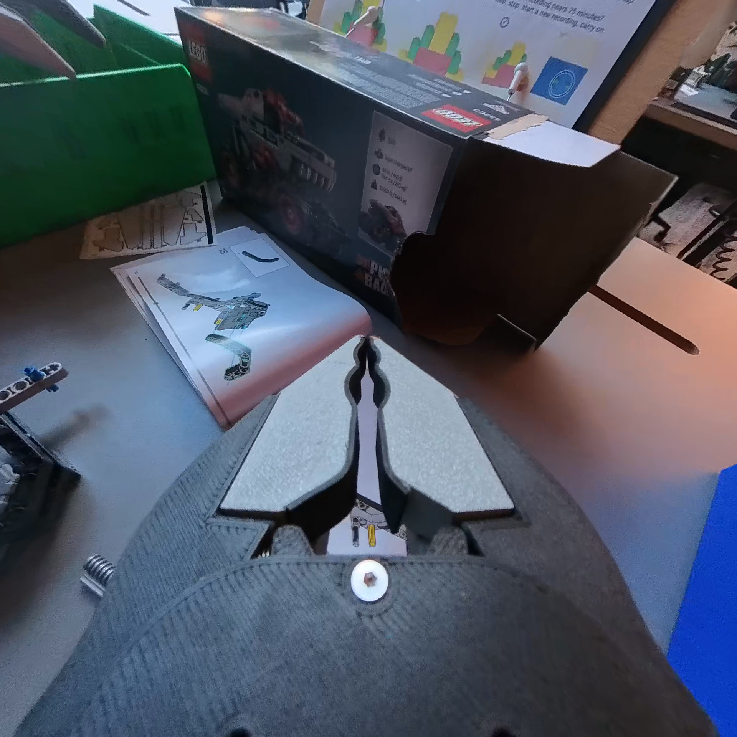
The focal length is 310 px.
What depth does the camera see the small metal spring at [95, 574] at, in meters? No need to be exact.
The camera is 0.15 meters from the small metal spring at [95, 574].

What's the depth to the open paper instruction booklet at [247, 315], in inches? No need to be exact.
About 9 inches from the camera.

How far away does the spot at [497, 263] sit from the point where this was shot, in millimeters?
I'd estimate 252 millimeters.

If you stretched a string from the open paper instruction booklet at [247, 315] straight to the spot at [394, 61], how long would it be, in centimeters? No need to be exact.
My estimate is 21 centimeters.

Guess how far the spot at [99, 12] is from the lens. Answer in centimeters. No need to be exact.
35 centimeters from the camera.

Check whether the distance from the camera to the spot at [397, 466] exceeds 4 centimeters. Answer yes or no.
yes

